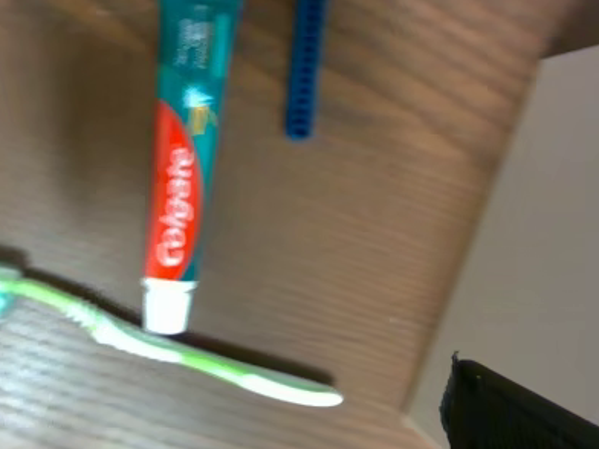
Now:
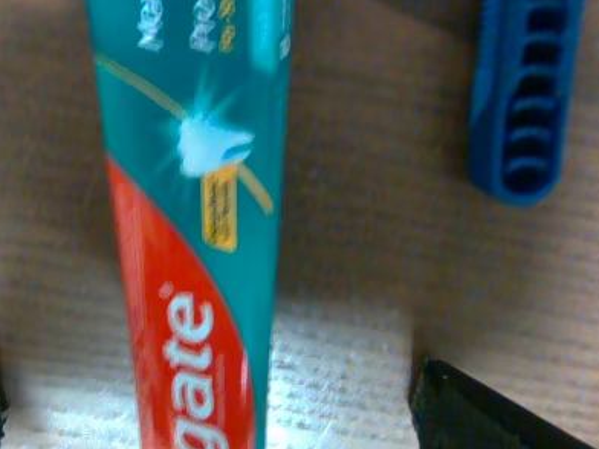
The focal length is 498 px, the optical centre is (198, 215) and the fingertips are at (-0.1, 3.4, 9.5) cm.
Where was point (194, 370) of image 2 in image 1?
[183, 177]
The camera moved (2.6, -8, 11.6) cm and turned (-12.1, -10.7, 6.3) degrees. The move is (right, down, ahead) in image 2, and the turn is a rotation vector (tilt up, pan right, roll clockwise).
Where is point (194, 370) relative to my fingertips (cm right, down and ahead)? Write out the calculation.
Match in image 1: (183, 177)
Lens distortion: small
Corrected for the turn = (183, 177) rotated by (12.1, 10.7, -6.3) degrees = (268, 63)
Parallax in y = 63 - 370 = -307 px
Pixels from centre = 63 - 215 = -152 px
Depth = (focal length * move down - pixels from centre * move ahead) / parallax = (498 * (-8) - (-152) * 11.6) / (-307) = (-3984 - (-1763.2)) / (-307) = -2220.8 / (-307) = 7.2 cm
Right of the camera = (x - centre x) * depth / focal length = (194 - 198) * 7.2 / 498 = -0.1 cm
Down from the camera = (y - centre y) * depth / focal length = (370 - 215) * 7.2 / 498 = 2.2 cm
From the fingertips = (right, down, depth) - fingertips = (-0.1, 2.2, 7.2) - (-0.1, 3.4, 9.5) = (0.0, -1.2, -2.3) cm
Would the fingertips close on that exact spot? no
